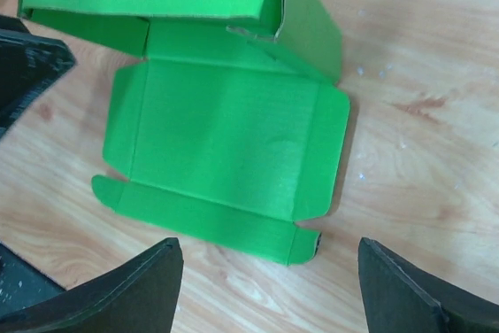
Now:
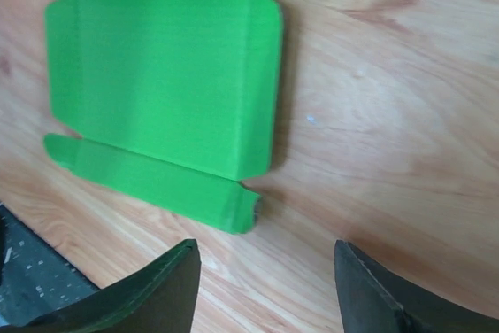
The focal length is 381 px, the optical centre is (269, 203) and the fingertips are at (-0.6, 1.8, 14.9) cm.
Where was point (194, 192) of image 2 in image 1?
[250, 231]
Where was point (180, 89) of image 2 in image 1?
[244, 146]
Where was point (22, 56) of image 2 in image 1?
[69, 105]
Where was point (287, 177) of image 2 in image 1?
[339, 220]
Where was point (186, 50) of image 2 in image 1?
[253, 116]
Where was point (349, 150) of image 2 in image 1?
[392, 200]
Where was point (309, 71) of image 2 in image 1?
[363, 142]
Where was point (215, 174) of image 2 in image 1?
[269, 215]
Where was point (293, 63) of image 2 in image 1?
[351, 135]
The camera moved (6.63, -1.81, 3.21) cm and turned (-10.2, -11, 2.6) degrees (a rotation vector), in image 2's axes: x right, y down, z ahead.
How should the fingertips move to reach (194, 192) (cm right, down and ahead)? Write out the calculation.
Same point in image 1: (250, 231)
Lens distortion: small
Without the rotation = (250, 231) rotated by (10.2, 11, -2.6) degrees = (324, 162)
Parallax in x = 324 - 194 = 130 px
Pixels from centre = 324 - 269 = 55 px
Depth = (focal length * move right - pixels from centre * move ahead) / parallax = (381 * 6.63 - 55 * 3.21) / 130 = (2526.03 - 176.55) / 130 = 2349.48 / 130 = 18.1 cm
Right of the camera = (x - centre x) * depth / focal length = (194 - 269) * 18.1 / 381 = -3.6 cm
Down from the camera = (y - centre y) * depth / focal length = (192 - 203) * 18.1 / 381 = -0.5 cm
Offset = (right, down, depth) - fingertips = (-3.6, -0.5, 18.1) - (-0.6, 1.8, 14.9) = (-3.0, -2.3, 3.2) cm
Would closing now pinch that exact spot? no
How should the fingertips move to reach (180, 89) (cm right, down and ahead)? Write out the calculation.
Same point in image 1: (244, 146)
Lens distortion: small
Without the rotation = (244, 146) rotated by (10.2, 11, -2.6) degrees = (314, 73)
Parallax in x = 314 - 180 = 134 px
Pixels from centre = 314 - 269 = 45 px
Depth = (focal length * move right - pixels from centre * move ahead) / parallax = (381 * 6.63 - 45 * 3.21) / 134 = (2526.03 - 144.45) / 134 = 2381.58 / 134 = 17.8 cm
Right of the camera = (x - centre x) * depth / focal length = (180 - 269) * 17.8 / 381 = -4.2 cm
Down from the camera = (y - centre y) * depth / focal length = (89 - 203) * 17.8 / 381 = -5.3 cm
Offset = (right, down, depth) - fingertips = (-4.2, -5.3, 17.8) - (-0.6, 1.8, 14.9) = (-3.6, -7.1, 2.9) cm
Would closing now pinch that exact spot? no
